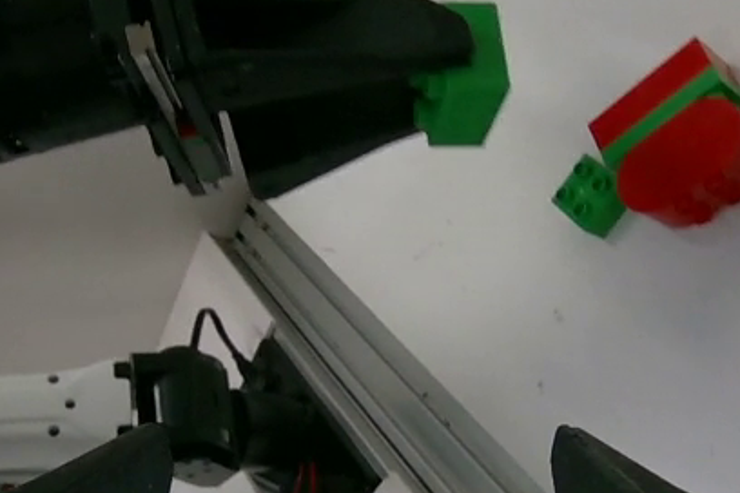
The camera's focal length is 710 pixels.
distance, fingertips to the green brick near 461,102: 0.117 m
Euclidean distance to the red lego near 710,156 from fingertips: 0.247 m
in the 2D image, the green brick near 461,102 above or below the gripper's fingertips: above
